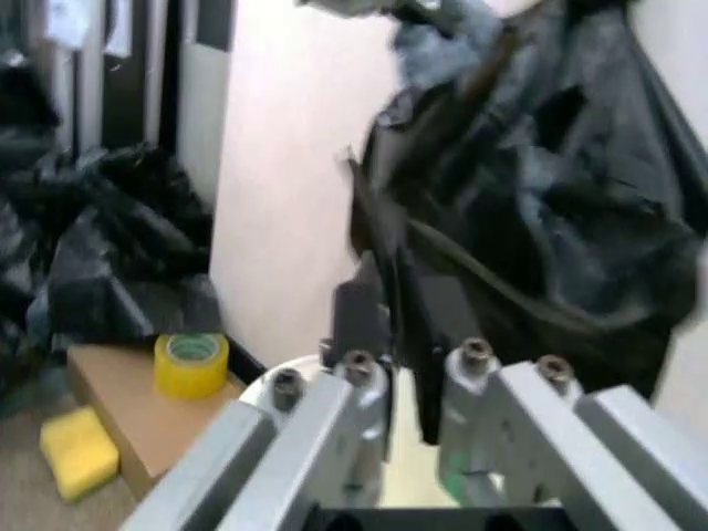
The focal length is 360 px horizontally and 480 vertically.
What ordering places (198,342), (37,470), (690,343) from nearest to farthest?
(690,343), (37,470), (198,342)

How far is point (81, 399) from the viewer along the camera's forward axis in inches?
22.87

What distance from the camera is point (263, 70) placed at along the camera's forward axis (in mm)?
665

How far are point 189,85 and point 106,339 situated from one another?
2.171 ft

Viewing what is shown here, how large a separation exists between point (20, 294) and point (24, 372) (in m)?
0.152

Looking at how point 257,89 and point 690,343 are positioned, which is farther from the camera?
point 257,89

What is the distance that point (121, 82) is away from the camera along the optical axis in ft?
3.165

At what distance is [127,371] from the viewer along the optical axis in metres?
0.600

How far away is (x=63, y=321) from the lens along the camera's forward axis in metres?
0.616

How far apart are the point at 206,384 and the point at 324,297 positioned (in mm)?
226

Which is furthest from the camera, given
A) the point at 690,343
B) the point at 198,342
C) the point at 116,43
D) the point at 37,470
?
the point at 116,43

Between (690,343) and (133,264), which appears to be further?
(133,264)

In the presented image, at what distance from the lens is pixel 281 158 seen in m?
0.656

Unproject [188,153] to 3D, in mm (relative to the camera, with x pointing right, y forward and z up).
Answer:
(-491, 1096, 259)

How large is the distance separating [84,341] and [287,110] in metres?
0.468

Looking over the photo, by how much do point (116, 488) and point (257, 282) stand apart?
33.5cm

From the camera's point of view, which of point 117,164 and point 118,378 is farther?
point 117,164

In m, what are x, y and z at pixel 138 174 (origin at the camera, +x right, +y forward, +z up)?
(-0.523, 0.888, 0.171)

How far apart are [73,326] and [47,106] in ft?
1.430

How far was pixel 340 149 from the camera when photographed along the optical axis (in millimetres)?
580

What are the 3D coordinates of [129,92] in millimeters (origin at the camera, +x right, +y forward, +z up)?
(-607, 988, 360)

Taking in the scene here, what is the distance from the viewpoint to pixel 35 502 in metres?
0.457

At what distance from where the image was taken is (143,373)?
607mm
